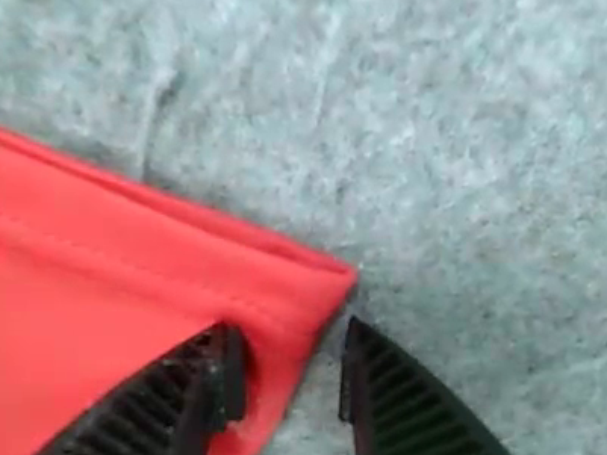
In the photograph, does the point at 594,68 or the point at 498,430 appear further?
the point at 498,430

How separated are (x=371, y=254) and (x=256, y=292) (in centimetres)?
2.2

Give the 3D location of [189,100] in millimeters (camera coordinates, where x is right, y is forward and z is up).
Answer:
(-19, 114, 21)

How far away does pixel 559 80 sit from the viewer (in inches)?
4.38

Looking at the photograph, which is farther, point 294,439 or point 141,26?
point 294,439

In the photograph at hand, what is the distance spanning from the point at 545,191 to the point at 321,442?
0.215ft

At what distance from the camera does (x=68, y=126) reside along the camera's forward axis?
11.8cm

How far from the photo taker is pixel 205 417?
115mm

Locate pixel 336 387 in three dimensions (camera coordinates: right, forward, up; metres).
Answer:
(0.006, 0.131, -0.031)

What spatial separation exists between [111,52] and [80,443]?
6.1 centimetres

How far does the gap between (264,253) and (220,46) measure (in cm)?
3.6

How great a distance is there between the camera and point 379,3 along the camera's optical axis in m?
0.108

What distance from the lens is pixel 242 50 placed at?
0.363 feet

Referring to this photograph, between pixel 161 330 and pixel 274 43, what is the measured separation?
59mm

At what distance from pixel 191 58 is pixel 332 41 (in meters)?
0.023

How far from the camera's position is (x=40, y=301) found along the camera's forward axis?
13.4cm

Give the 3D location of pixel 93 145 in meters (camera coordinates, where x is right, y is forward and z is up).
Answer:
(-0.036, 0.119, 0.014)

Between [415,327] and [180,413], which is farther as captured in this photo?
[415,327]

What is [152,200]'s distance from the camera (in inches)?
4.83

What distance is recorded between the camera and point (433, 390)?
0.108 metres

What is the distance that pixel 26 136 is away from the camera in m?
0.119
